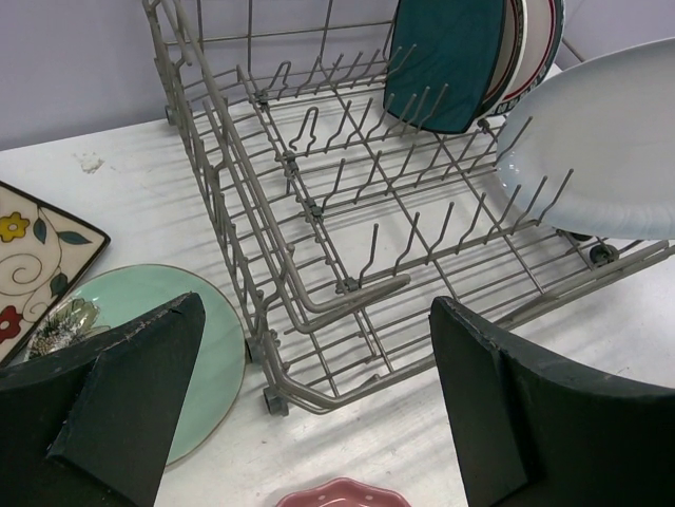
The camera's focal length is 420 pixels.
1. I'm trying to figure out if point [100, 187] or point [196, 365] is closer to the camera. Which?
Point [196, 365].
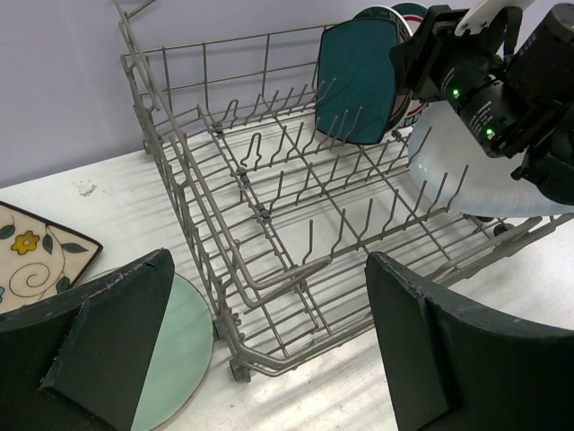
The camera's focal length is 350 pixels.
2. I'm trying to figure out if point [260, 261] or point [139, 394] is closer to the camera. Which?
Point [139, 394].
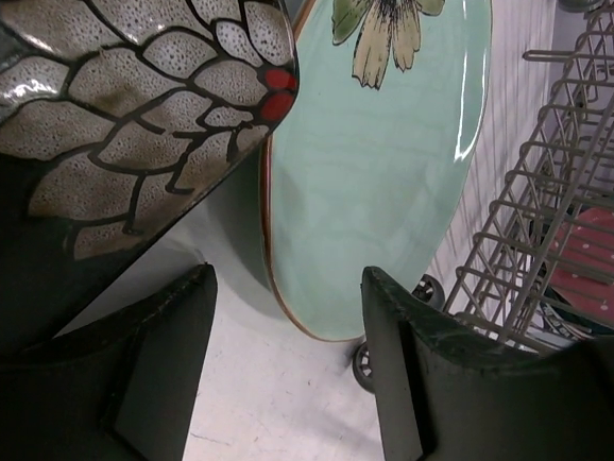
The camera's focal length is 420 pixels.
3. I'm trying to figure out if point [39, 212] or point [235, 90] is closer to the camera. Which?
Point [39, 212].
